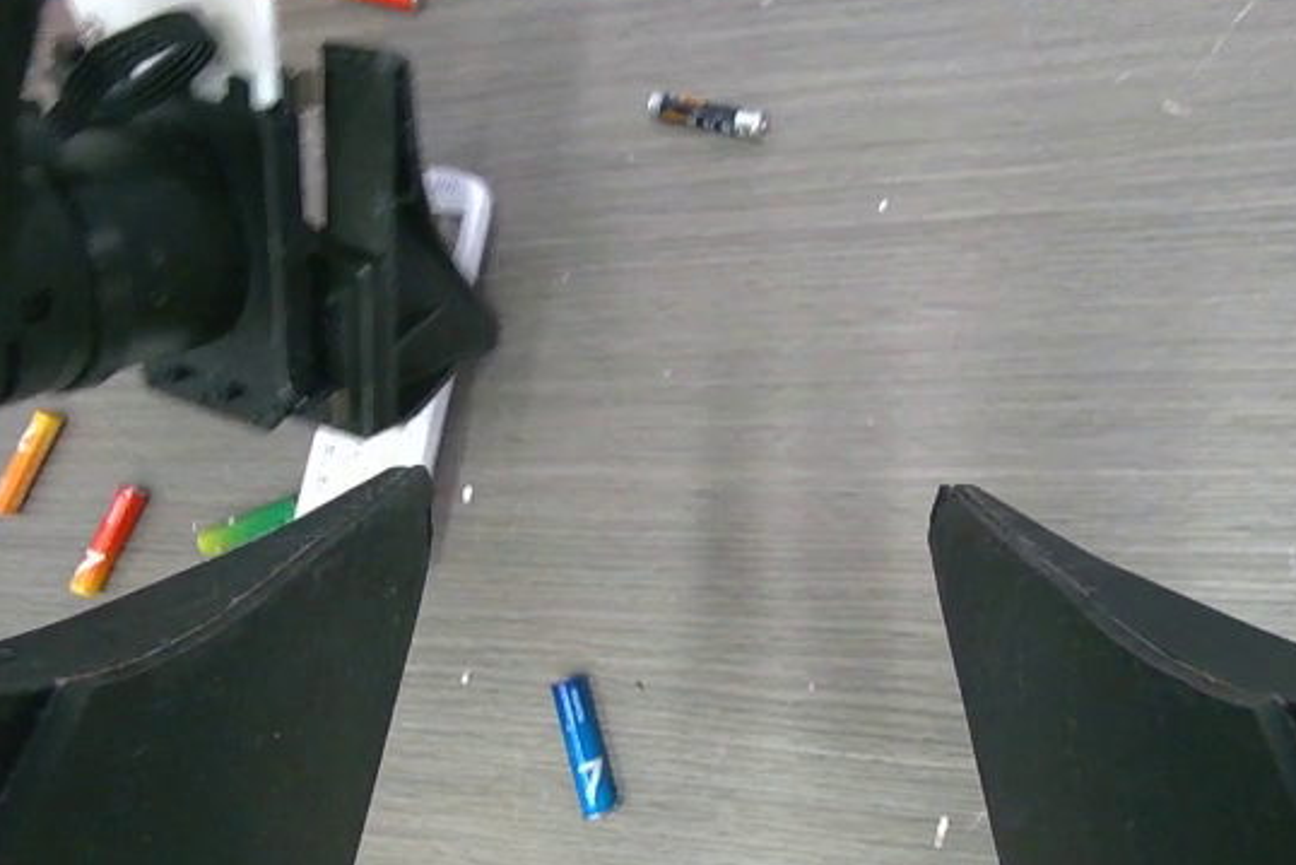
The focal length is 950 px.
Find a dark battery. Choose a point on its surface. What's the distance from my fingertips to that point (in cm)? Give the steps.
Where the fingertips would meet: pixel (677, 501), depth: about 14.9 cm
Dark battery: pixel (673, 109), depth: about 33.0 cm
Forward = object depth - fingertip depth = 33.0 - 14.9 = 18.1 cm
Right of the fingertips: about -0.5 cm
Down from the fingertips: about -11.5 cm
Straight-line distance = sqrt(forward^2 + right^2 + down^2) = sqrt(18.1^2 + (-0.5)^2 + (-11.5)^2) = 21.5 cm
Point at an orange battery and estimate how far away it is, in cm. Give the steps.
Position in the image: (42, 434)
Opposite edges: (0, 513), (51, 412)
Span in the image = sqrt((51 - 0)^2 + (513 - 412)^2) = 113 px
Actual span: about 4.4 cm
Depth = focal length * actual span / span in the image = 950 * 4.4 / 113 = 37.0 cm
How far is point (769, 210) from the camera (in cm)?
32.3
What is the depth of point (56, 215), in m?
0.179
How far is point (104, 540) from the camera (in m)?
0.352
